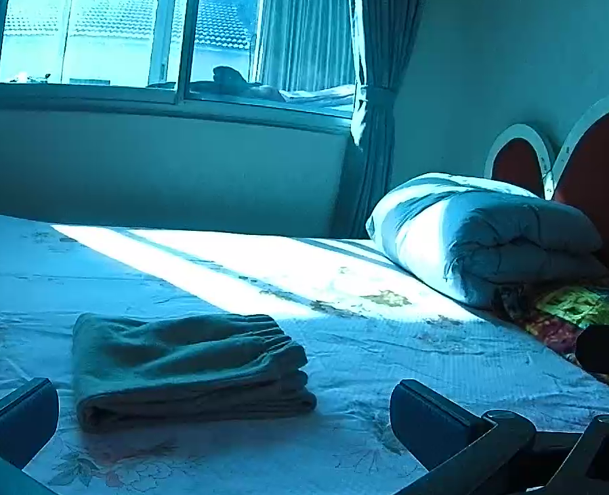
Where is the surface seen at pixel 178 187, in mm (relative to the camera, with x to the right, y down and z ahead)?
(-489, -238, 1937)

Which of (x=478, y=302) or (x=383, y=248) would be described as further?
(x=383, y=248)

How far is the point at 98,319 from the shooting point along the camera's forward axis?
0.67 meters

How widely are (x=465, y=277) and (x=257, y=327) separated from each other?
0.59 metres

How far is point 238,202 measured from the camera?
203.4 cm

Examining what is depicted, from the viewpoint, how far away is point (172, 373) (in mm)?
598

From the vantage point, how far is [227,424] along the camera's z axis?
1.832ft

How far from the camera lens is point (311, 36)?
2346mm

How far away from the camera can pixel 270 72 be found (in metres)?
2.36

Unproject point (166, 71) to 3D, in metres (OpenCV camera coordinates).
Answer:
(-0.579, -0.770, 2.052)

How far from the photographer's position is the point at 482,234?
3.751 ft

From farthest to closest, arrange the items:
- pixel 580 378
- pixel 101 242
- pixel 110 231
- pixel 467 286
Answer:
1. pixel 110 231
2. pixel 101 242
3. pixel 467 286
4. pixel 580 378

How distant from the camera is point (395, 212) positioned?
1.45 metres

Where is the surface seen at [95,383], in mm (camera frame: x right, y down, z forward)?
(-237, 158, 535)

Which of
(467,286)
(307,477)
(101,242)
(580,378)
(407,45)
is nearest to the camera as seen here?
(307,477)

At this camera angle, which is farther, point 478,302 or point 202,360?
point 478,302

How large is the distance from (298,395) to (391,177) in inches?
65.38

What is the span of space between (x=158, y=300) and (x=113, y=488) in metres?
0.52

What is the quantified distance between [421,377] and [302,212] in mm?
1458

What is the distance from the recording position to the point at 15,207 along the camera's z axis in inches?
67.45

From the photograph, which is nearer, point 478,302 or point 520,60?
point 478,302

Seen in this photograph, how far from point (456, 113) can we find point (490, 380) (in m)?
1.63

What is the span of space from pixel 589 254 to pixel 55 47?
2147 mm
